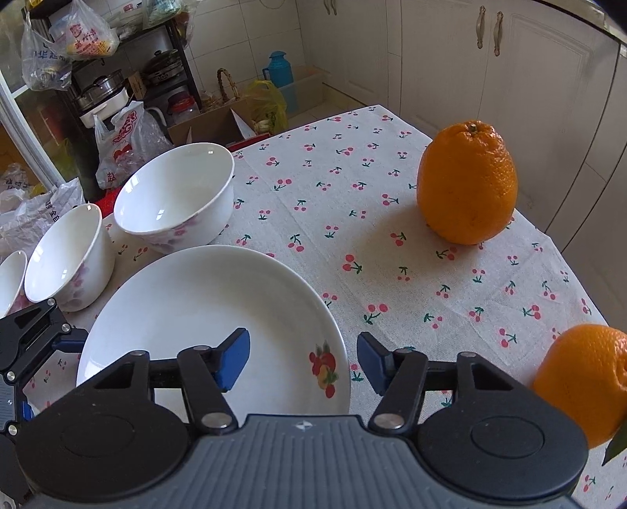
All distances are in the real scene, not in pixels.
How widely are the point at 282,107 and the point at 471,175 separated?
114.9 centimetres

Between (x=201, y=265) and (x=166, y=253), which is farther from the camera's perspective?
(x=166, y=253)

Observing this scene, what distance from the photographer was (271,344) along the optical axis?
18.4 centimetres

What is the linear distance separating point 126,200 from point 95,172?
1.36 m

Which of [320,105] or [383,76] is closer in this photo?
[383,76]

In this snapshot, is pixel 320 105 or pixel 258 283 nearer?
pixel 258 283

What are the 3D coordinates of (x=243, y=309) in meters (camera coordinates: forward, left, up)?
(0.196, 0.041, -0.028)

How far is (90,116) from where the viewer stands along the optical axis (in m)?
0.88

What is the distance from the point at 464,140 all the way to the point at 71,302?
1.067 feet

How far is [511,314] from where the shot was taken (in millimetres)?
172

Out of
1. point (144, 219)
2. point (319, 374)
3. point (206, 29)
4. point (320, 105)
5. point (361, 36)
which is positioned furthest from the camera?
point (320, 105)

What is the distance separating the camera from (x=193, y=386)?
69mm

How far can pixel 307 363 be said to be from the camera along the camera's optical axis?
163 millimetres

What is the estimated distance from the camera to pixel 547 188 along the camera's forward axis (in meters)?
0.60

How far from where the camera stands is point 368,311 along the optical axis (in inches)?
7.56

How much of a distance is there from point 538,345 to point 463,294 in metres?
0.07

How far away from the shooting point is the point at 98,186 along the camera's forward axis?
1152mm

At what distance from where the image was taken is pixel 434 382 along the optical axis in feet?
0.27

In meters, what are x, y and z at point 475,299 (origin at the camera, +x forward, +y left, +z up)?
(0.183, -0.124, -0.022)

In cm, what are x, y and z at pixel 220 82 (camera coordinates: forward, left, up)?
(135.9, 47.0, 105.1)

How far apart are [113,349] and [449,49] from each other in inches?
42.19

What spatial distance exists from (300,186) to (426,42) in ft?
3.00

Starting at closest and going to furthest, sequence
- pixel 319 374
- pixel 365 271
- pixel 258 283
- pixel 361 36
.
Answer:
pixel 319 374 → pixel 258 283 → pixel 365 271 → pixel 361 36
